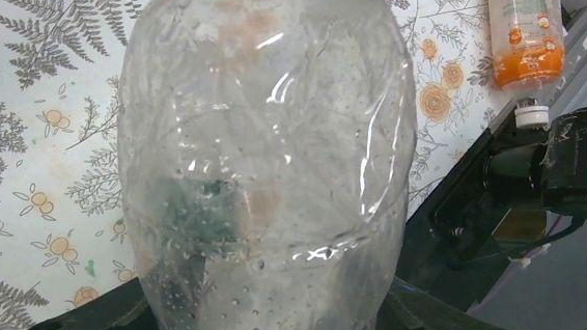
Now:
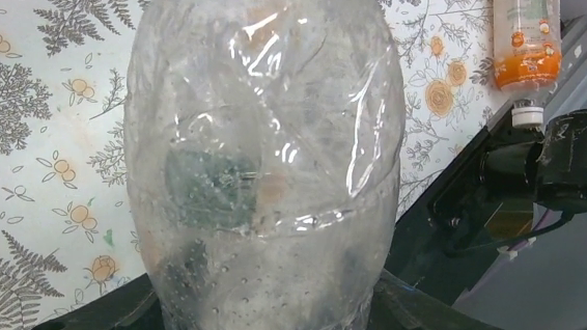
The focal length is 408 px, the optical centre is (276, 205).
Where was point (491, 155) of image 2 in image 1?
[494, 158]
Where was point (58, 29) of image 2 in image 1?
[30, 62]
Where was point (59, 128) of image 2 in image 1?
[35, 160]
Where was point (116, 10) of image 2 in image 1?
[89, 38]
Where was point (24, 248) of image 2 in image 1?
[4, 283]
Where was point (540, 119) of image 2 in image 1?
[546, 118]
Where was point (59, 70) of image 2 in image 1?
[33, 102]
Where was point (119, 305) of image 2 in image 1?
on the gripper
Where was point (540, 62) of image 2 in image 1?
[541, 59]
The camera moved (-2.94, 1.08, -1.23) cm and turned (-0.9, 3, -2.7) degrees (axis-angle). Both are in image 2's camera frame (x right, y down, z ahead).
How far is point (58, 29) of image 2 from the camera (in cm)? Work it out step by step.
Same point in image 1: (30, 62)
Lens distortion: small
Corrected for the turn = (30, 62) rotated by (0.9, -3, 2.7) degrees = (6, 37)
Disparity in x = 6 - 58 = -52 px
Pixels from centre = 6 - 276 = -270 px
Depth = (focal length × move right - pixels from centre × move ahead) / disparity = (408 × (-2.94) - (-270) × (-1.23)) / (-52) = (-1199.52 - 332.1) / (-52) = -1531.62 / (-52) = 29.5 cm
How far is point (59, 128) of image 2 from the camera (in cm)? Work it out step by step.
Same point in image 1: (35, 160)
Lens distortion: small
Corrected for the turn = (35, 160) rotated by (0.9, -3, 2.7) degrees = (7, 140)
Disparity in x = 7 - 59 = -52 px
Pixels from centre = 7 - 276 = -269 px
Depth = (focal length × move right - pixels from centre × move ahead) / disparity = (408 × (-2.94) - (-269) × (-1.23)) / (-52) = (-1199.52 - 330.87) / (-52) = -1530.39 / (-52) = 29.4 cm
